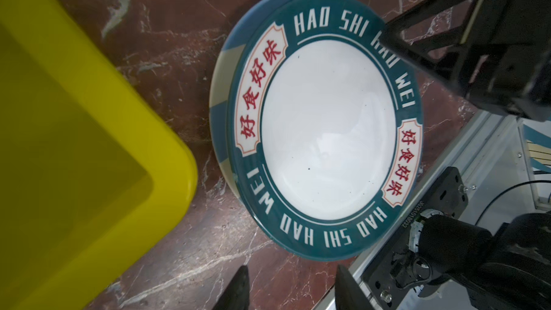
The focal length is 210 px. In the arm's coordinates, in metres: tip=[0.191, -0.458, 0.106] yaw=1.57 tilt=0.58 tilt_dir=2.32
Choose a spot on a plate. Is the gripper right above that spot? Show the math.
Plate: at (325, 106)
Going straight down, the gripper lands at: (243, 212)
Offset right in the picture ≈ 0.071 m
Offset up in the picture ≈ 0.086 m
Picture right, in the arm's axes = (cos(yaw), sin(yaw)) = (cos(1.57), sin(1.57)) = (0.001, 1.000)
Picture up, in the arm's axes = (-sin(yaw), cos(yaw)) = (-1.000, 0.001)
Move = offset right · picture right + offset up · picture up = 0.071 · (0.001, 1.000) + 0.086 · (-1.000, 0.001) = (-0.086, 0.071) m
Goal = tip + move = (0.191, -0.458) + (-0.086, 0.071) = (0.105, -0.387) m
Distance to move = √((-0.086)² + 0.071²) = 0.112 m
Lined up (within 0.02 m)? 0.112 ≥ 0.02, so no
